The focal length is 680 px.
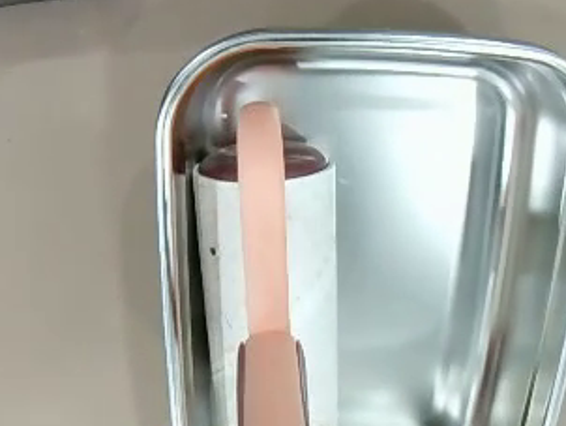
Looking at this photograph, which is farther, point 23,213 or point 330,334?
point 23,213

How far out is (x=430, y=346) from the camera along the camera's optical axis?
0.263m

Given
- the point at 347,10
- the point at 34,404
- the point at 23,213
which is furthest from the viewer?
the point at 34,404

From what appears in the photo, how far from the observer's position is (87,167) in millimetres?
241

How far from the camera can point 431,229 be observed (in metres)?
0.248

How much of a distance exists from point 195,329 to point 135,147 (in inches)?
2.75

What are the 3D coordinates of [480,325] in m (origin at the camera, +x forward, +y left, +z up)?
(0.257, -0.078, -0.043)

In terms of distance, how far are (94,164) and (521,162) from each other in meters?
0.153

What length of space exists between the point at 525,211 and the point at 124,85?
0.487 ft

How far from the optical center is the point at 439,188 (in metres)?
0.243

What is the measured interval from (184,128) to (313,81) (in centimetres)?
5.7

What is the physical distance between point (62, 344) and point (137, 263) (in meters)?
0.049

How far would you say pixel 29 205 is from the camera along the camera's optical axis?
0.245 m

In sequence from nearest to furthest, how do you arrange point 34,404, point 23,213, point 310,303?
point 310,303, point 23,213, point 34,404

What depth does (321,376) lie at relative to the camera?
0.672 feet

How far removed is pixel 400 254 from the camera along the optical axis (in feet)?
0.822

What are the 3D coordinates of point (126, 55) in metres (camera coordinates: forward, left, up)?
(0.229, 0.054, 0.056)

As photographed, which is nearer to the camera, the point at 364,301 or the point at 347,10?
the point at 347,10

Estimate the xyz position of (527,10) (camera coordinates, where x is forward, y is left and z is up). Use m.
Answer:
(0.224, -0.086, 0.073)

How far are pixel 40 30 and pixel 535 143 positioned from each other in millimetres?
177

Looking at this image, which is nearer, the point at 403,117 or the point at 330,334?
the point at 330,334

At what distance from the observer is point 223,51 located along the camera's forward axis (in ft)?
0.573

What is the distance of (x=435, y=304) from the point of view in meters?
0.257
